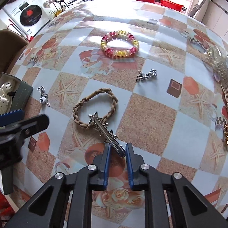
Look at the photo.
* **the silver star hair clip at pixel x=102, y=128 depth (from camera):** 12.6cm
* **the silver star hair clip at pixel x=102, y=128 ↔ point x=180, y=116 distance:** 10.2cm
* **which farther point x=179, y=40 or point x=94, y=170:** point x=179, y=40
* **point x=61, y=122 distance from viewpoint:** 14.4cm
* **distance from camera to point x=180, y=116:** 12.4cm
* **depth difference (point x=69, y=82 farther than point x=152, y=185):** 10.2cm
* **point x=144, y=173 depth estimate:** 6.9cm
